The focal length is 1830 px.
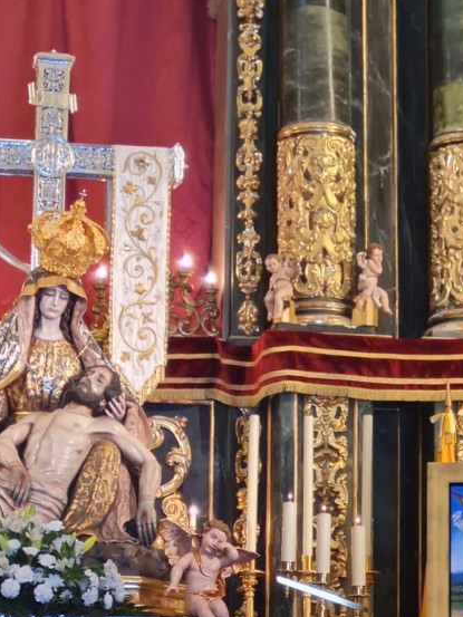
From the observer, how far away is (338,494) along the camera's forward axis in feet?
30.7

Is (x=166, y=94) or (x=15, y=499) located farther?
(x=166, y=94)

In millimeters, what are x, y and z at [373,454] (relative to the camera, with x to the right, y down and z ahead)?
(749, 773, 9663)

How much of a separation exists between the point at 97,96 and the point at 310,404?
251 centimetres

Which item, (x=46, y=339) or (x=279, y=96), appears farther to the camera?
(x=279, y=96)

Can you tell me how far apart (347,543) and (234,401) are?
39.7 inches

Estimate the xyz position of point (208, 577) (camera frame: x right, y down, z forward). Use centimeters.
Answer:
(-10, 115, 782)

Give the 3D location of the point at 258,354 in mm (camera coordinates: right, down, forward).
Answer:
(140, 239, 9562)

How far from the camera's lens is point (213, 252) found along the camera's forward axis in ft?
34.0

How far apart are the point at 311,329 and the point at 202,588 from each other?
211 cm

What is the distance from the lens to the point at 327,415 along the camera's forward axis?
30.8 feet

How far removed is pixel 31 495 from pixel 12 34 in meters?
3.74

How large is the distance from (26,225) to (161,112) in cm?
108

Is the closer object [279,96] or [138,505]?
[138,505]

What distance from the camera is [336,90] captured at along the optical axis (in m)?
10.0

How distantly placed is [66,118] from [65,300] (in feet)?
4.28

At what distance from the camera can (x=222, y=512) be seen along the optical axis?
31.9 ft

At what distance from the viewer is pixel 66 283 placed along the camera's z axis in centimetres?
841

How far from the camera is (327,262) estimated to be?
31.9ft

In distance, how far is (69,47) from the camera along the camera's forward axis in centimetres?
1080

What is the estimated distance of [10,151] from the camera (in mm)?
9314
